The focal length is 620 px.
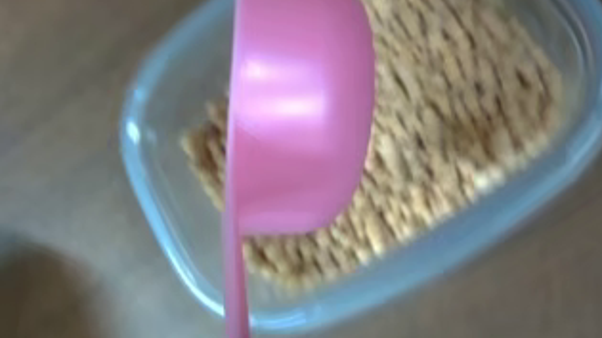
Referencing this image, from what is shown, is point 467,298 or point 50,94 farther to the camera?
point 50,94

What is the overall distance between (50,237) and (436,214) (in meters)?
0.207

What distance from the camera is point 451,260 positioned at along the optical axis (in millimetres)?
192

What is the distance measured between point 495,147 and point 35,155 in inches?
9.56

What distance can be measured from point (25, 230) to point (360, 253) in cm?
19.7

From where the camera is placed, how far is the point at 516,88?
22.4cm

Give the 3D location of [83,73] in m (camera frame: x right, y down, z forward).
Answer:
(-0.119, -0.052, 0.330)

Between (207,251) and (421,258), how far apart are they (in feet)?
0.254

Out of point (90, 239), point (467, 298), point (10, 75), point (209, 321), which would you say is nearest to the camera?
point (467, 298)

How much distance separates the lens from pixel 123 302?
1.004ft

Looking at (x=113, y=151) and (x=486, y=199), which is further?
(x=113, y=151)

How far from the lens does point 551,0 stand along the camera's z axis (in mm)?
190

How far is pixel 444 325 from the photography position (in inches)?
10.09

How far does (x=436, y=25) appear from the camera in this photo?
0.236 m

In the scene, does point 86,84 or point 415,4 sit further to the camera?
point 86,84

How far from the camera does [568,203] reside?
0.809 feet

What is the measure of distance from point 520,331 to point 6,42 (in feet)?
1.017

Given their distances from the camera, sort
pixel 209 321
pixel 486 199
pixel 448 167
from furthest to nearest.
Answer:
pixel 209 321 > pixel 448 167 > pixel 486 199

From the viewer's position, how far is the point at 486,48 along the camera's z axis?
23.0cm

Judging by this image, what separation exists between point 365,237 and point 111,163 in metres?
0.148

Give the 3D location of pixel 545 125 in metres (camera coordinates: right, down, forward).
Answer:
(0.082, -0.015, 0.216)

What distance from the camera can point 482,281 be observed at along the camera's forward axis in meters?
0.254

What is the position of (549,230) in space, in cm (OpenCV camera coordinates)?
(9.5, 2.4, 24.8)
